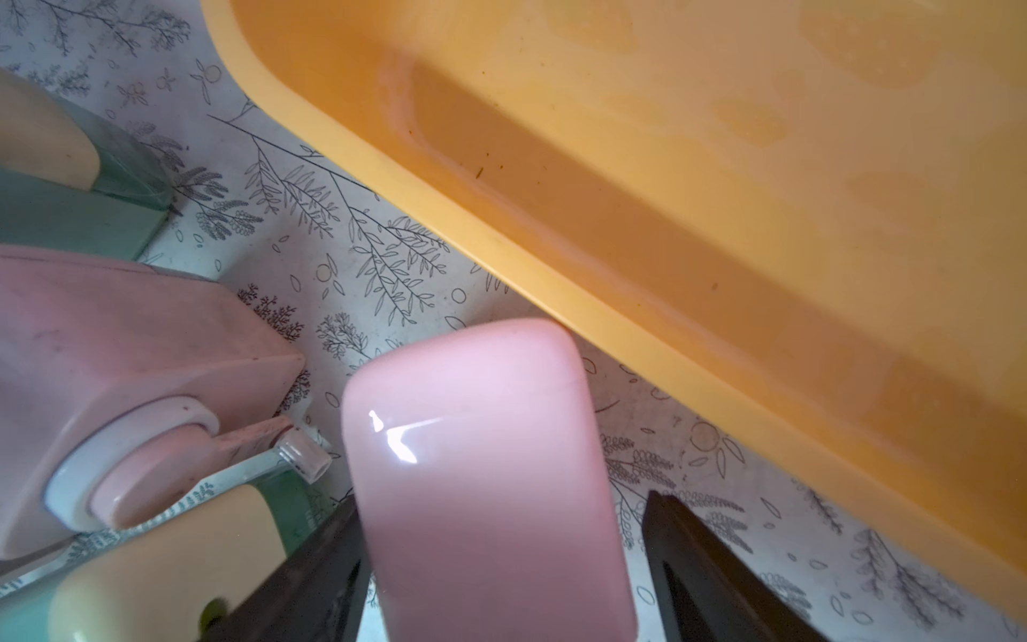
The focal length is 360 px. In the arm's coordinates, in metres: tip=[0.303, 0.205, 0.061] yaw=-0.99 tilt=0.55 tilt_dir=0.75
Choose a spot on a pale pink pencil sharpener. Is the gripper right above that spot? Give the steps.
Pale pink pencil sharpener: at (472, 437)
Where the gripper would land: (509, 520)
Offset right in the picture ≈ -0.005 m
Offset up in the picture ≈ 0.026 m
Picture right, in the arm's axes = (cos(yaw), sin(yaw)) = (cos(-0.99), sin(-0.99)) = (0.549, -0.836)
Picture up, in the arm's axes = (-sin(yaw), cos(yaw)) = (0.836, 0.549)
Move = offset right × picture right + offset up × picture up = -0.005 × (0.549, -0.836) + 0.026 × (0.836, 0.549) = (0.019, 0.018) m
New position = tip + move = (0.303, 0.205) + (0.019, 0.018) = (0.322, 0.223) m
Length of the move = √(0.019² + 0.018²) = 0.026 m
Lined up (within 0.02 m)? 0.026 ≥ 0.02, so no
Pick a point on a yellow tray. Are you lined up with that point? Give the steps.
Yellow tray: at (740, 179)
Where the gripper would land: (509, 520)
Offset right in the picture ≈ 0.085 m
Offset up in the picture ≈ 0.104 m
Picture right, in the arm's axes = (cos(yaw), sin(yaw)) = (cos(-0.99), sin(-0.99)) = (0.549, -0.836)
Picture up, in the arm's axes = (-sin(yaw), cos(yaw)) = (0.836, 0.549)
Move = offset right × picture right + offset up × picture up = 0.085 × (0.549, -0.836) + 0.104 × (0.836, 0.549) = (0.134, -0.014) m
New position = tip + move = (0.303, 0.205) + (0.134, -0.014) = (0.437, 0.191) m
Length of the move = √(0.134² + (-0.014)²) = 0.135 m
Lined up (within 0.02 m)? 0.135 ≥ 0.02, so no
